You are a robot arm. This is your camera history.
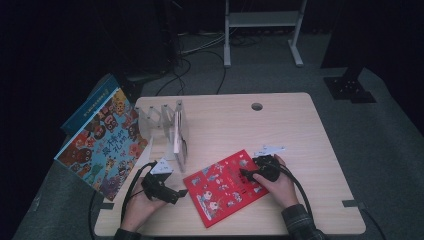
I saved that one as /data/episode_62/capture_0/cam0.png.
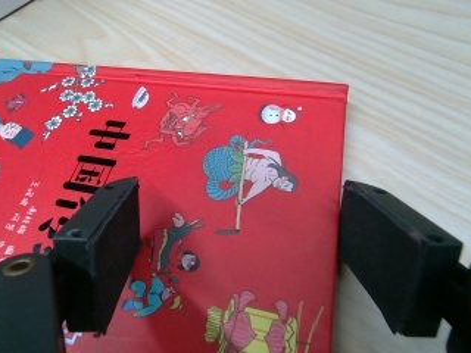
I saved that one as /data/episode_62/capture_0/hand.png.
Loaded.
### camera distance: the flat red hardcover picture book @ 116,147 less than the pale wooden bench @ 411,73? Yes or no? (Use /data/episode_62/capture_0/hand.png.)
Yes.

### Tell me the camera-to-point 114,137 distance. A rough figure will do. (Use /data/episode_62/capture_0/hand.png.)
12 centimetres.

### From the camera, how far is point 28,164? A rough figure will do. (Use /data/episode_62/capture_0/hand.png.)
11 centimetres.

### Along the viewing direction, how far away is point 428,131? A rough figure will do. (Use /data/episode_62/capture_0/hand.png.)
13 centimetres.

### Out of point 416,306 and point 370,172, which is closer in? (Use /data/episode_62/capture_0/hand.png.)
Point 416,306.

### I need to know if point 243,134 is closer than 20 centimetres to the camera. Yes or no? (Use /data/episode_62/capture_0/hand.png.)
Yes.

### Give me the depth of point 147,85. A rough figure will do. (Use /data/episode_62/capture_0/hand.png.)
14 centimetres.

